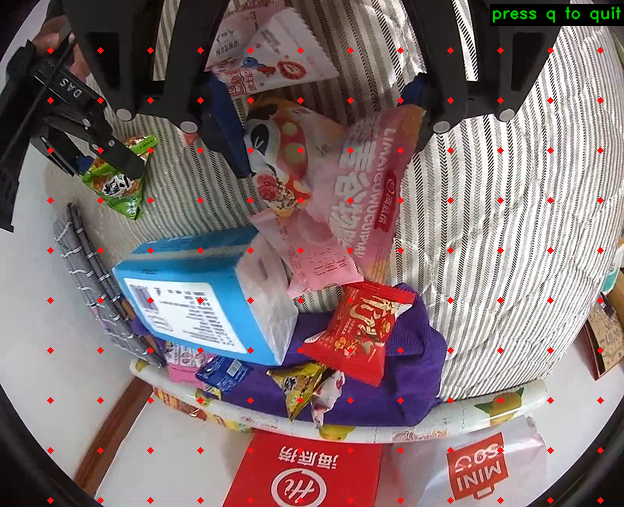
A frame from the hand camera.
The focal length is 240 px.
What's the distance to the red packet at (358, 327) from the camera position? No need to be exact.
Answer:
139 mm
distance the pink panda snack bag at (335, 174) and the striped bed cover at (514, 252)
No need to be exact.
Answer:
152 mm
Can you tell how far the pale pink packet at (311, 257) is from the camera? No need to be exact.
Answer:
144 mm
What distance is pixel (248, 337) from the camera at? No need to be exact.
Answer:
140 mm
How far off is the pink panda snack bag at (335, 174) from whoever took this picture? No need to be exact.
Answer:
82 mm
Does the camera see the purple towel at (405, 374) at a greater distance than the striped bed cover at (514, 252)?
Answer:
yep
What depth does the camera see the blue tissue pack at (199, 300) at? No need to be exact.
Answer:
134 mm
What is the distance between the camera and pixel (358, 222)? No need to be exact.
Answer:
82 mm
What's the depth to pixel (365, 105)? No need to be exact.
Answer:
114 mm
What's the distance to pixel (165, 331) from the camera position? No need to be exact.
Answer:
175 mm
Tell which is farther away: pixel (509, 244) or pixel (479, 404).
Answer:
pixel (479, 404)
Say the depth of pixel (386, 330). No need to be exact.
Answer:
136 mm
